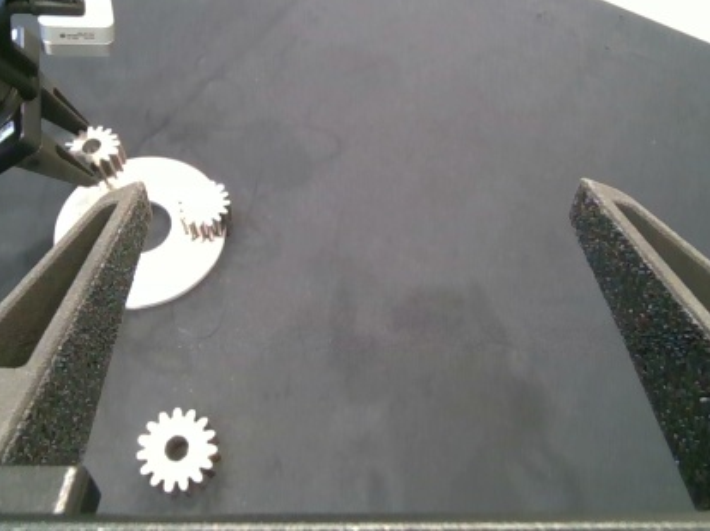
Q1. What would you say the width of the small silver short-toothed smaller gear near <177, 453> is? [centimeters] Round it. Leave out the unit.
A1. 5

Q2. please estimate depth for the small silver short-toothed smaller gear near <177, 453>
[centimeters] Round it. Leave out the unit.
A2. 37

